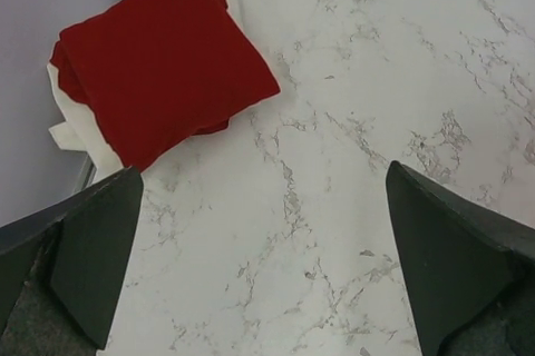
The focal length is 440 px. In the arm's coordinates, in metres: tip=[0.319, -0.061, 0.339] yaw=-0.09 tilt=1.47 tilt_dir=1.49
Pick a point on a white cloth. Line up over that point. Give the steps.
White cloth: at (78, 132)
Spot straight below the gripper: (327, 328)
Error right in the picture ~ -0.264 m
Error up in the picture ~ 0.205 m
Picture right, in the arm's axes = (cos(yaw), sin(yaw)) = (cos(-0.09), sin(-0.09)) = (0.996, -0.090)
Picture up, in the arm's axes = (-sin(yaw), cos(yaw)) = (0.090, 0.996)
Move = error right * picture right + error up * picture up = -0.264 * (0.996, -0.090) + 0.205 * (0.090, 0.996) = (-0.244, 0.228) m
New position = tip + move = (0.319, -0.061) + (-0.244, 0.228) = (0.075, 0.167) m
Distance to move = sqrt((-0.244)**2 + 0.228**2) = 0.334 m
Lined up before the move (within 0.02 m)? 0.334 >= 0.02, so no
